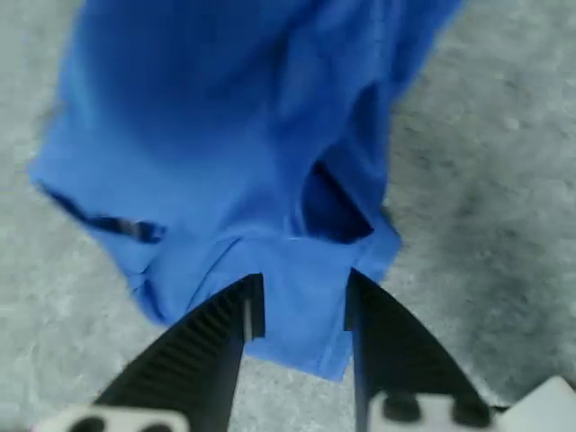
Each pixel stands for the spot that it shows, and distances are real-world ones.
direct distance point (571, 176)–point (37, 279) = 29.9cm
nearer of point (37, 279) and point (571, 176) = Point (571, 176)
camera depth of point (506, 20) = 18.1cm
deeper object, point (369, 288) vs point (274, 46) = Point (274, 46)
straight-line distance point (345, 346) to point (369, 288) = 13.0cm
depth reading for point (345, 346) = 24.3cm
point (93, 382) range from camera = 26.8cm
